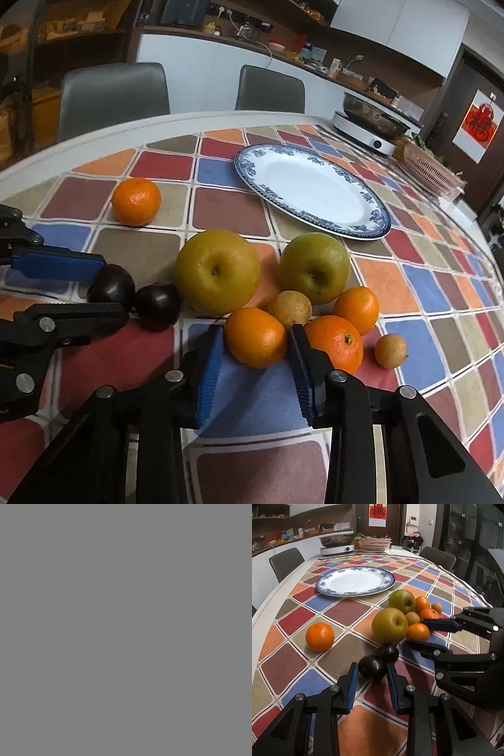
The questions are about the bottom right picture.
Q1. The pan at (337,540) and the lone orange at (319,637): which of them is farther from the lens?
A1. The pan.

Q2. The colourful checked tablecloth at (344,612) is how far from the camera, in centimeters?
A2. 21.2 centimeters.

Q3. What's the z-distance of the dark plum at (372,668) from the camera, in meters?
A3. 0.105 meters.

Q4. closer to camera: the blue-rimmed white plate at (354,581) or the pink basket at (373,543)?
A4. The blue-rimmed white plate.

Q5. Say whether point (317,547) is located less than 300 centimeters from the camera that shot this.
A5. Yes.

